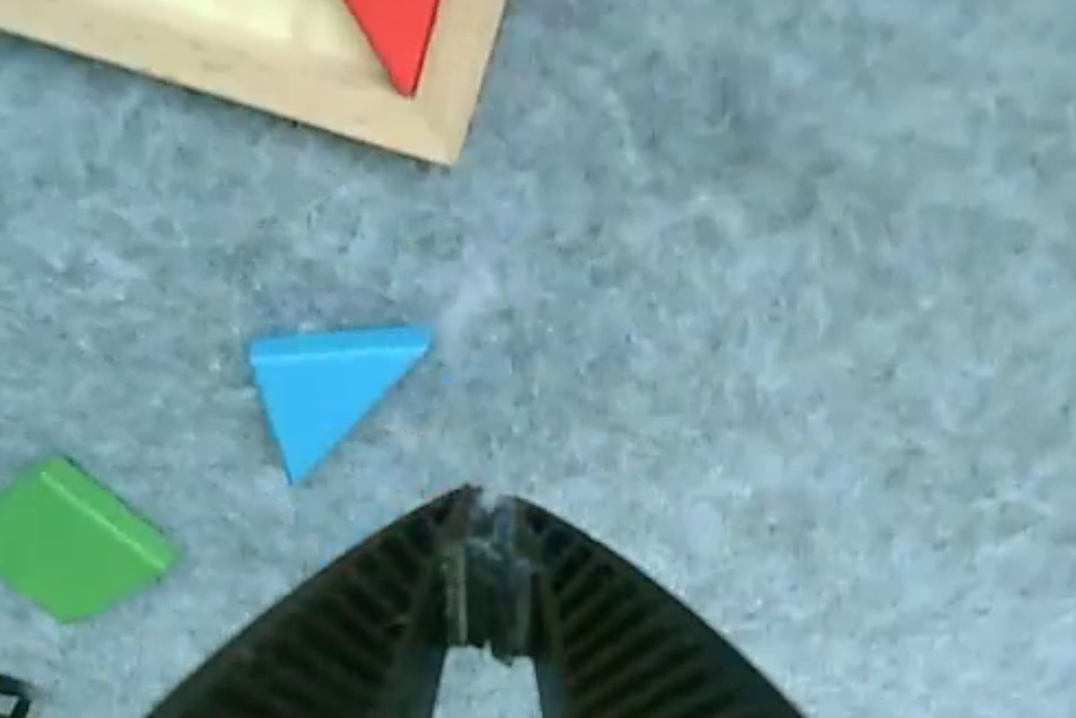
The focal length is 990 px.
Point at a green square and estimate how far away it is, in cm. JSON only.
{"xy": [53, 534], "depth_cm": 21.6}
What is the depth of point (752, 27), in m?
0.157
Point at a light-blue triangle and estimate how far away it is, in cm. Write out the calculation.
Position in the image: (321, 380)
Endpoints: (268, 414), (406, 370)
Span in pixels = √((406 − 268)² + (414 − 370)²) = 145 px
Physical span ≈ 2.9 cm
Distance from the camera = focal length × physical span / span in pixels = 990 × 2.9 / 145 = 19.8 cm
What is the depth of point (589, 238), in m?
0.178
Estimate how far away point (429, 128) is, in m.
0.160
